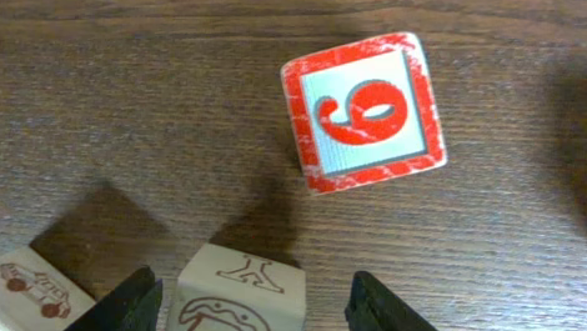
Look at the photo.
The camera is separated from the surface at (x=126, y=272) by 123 millimeters.
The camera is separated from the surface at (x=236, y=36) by 116 millimeters.
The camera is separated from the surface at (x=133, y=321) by 76 millimeters.
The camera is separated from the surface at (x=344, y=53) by 86 millimeters.
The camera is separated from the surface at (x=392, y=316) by 74 millimeters.
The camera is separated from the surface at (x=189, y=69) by 117 millimeters.
